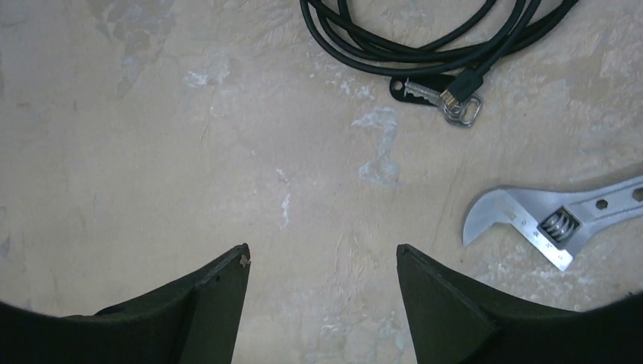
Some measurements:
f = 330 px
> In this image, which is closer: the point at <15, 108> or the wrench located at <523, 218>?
The wrench located at <523, 218>
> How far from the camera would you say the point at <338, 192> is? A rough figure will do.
256 millimeters
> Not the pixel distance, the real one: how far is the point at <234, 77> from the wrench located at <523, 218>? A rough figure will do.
237 millimeters
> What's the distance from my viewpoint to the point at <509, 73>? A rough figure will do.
217 millimeters
